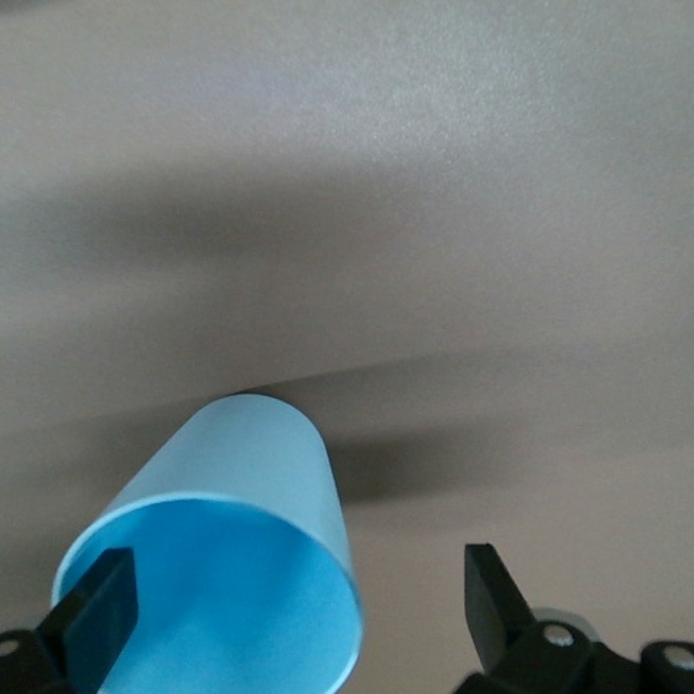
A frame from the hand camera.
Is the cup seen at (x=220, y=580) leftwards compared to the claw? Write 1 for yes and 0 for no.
1
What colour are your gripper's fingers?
Black
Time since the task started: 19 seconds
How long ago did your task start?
The task started 19 seconds ago.
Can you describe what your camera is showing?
A light blue cup with its open end facing the camera is near the black gripper fingers, against a plain greyish surface with soft shadows.
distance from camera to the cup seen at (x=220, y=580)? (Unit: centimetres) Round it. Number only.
19
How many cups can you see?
One
